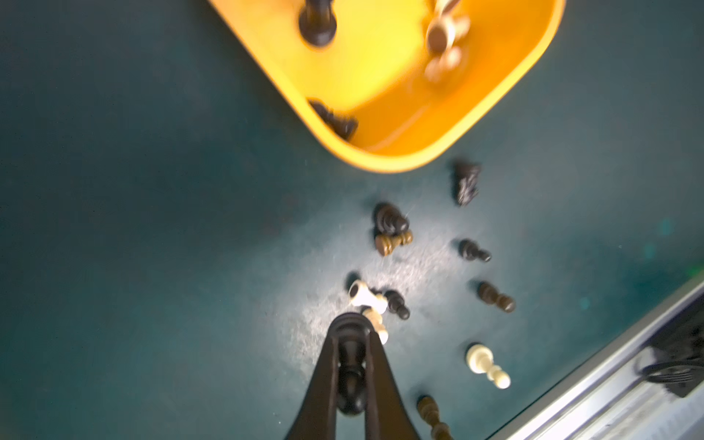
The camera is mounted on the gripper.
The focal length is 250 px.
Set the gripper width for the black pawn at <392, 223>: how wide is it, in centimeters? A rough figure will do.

2 centimeters.

